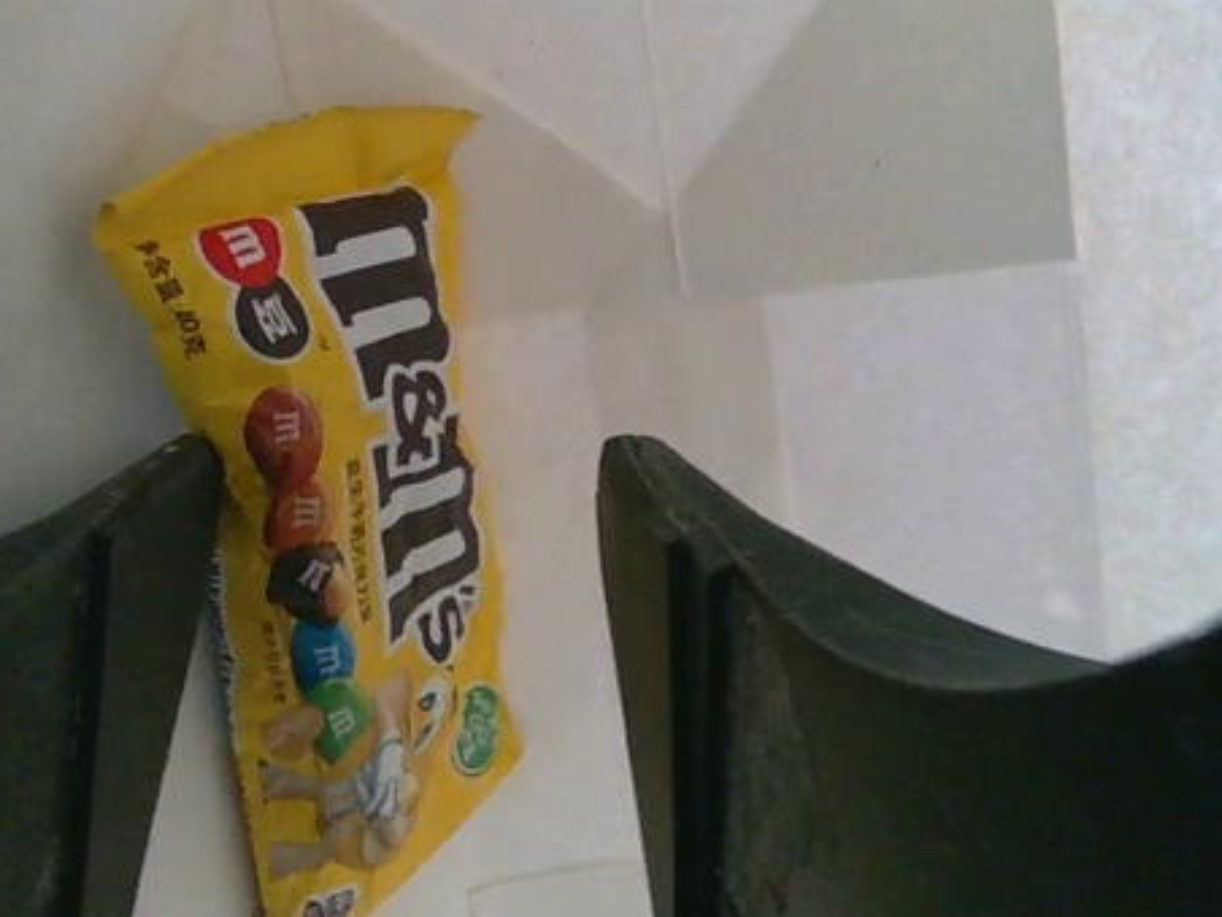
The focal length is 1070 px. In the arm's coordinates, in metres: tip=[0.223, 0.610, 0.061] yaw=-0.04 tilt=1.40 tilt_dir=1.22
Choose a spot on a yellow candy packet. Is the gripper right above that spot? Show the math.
Yellow candy packet: pixel (347, 566)
Spot straight below the gripper: (344, 460)
Offset right in the picture ~ 0.005 m
Offset up in the picture ~ -0.015 m
Picture right, in the arm's axes = (cos(yaw), sin(yaw)) = (cos(-0.04), sin(-0.04)) = (0.999, -0.040)
Picture up, in the arm's axes = (-sin(yaw), cos(yaw)) = (0.040, 0.999)
Move = offset right * picture right + offset up * picture up = 0.005 * (0.999, -0.040) + (-0.015) * (0.040, 0.999) = (0.004, -0.015) m
New position = tip + move = (0.223, 0.610) + (0.004, -0.015) = (0.227, 0.595) m
Distance to move = sqrt(0.004**2 + (-0.015)**2) = 0.016 m
Lined up (within 0.02 m)? 0.016 < 0.02, so yes
